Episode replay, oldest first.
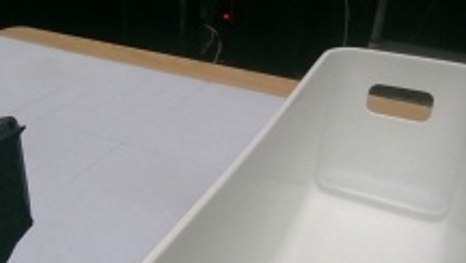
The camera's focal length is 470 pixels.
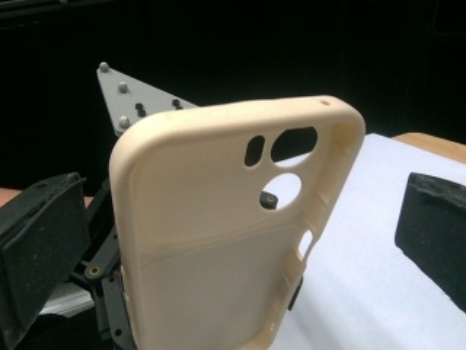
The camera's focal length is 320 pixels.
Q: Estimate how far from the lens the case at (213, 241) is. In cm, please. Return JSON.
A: {"value_cm": 11}
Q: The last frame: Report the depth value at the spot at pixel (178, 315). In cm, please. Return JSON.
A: {"value_cm": 13}
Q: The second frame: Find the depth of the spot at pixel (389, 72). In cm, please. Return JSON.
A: {"value_cm": 140}
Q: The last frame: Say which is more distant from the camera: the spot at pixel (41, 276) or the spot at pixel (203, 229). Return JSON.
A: {"value": "spot at pixel (203, 229)"}
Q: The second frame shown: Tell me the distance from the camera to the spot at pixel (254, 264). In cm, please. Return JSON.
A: {"value_cm": 14}
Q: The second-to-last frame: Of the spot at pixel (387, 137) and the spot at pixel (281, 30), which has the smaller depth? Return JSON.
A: {"value": "spot at pixel (387, 137)"}
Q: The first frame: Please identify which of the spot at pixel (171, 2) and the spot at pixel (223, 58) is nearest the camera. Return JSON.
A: {"value": "spot at pixel (171, 2)"}
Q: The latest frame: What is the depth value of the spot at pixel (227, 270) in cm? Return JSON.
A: {"value_cm": 13}
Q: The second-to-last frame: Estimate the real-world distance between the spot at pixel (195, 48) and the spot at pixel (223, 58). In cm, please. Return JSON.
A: {"value_cm": 16}
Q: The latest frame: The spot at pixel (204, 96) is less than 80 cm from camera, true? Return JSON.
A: {"value": false}
